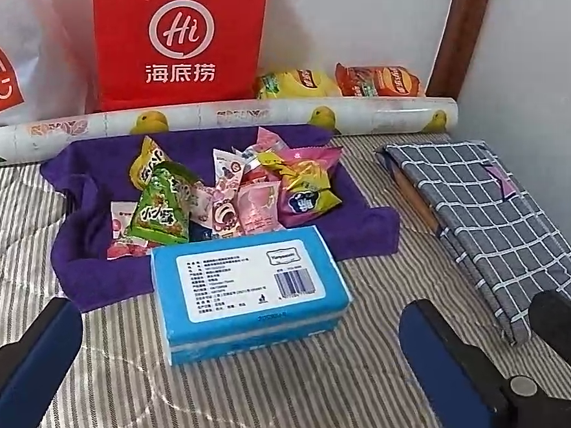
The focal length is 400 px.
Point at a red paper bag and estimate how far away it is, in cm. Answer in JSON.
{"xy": [177, 5], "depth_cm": 46.0}
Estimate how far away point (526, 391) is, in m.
0.061
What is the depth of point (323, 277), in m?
0.332
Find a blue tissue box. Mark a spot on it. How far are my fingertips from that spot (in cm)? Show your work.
Where the fingertips would meet: pixel (240, 294), depth ≈ 13.1 cm
Blue tissue box: pixel (235, 294), depth ≈ 30.9 cm
Forward = object depth − fingertip depth = 30.9 − 13.1 = 17.8 cm
Right of the fingertips ≈ -0.4 cm
Down from the fingertips ≈ 4.8 cm
Total distance = √(forward² + right² + down²) = √(17.8² + (-0.4)² + 4.8²) = 18.4 cm
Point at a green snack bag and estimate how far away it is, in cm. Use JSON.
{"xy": [159, 221], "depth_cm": 36.8}
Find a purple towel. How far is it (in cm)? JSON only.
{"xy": [91, 171], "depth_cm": 47.6}
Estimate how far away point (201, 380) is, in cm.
30.5
